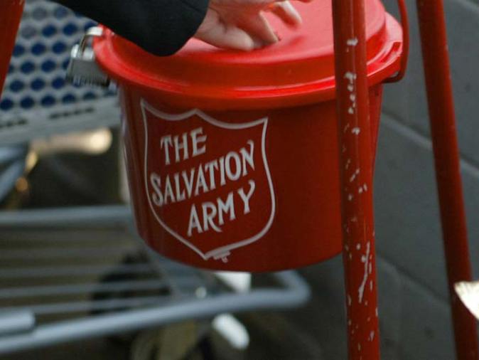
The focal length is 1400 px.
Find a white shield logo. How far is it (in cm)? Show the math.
Pixel: (207, 179)
Opposite edges: (145, 101), (247, 245)
Span in pixels = sqrt((247 - 145)^2 + (245 - 101)^2) = 176 px
Actual span ≈ 15.7 cm
Distance = focal length * actual span / span in pixels = 1400 * 15.7 / 176 = 124.9 cm
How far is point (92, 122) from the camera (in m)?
1.743
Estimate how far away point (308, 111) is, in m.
1.218
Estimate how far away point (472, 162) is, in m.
1.667
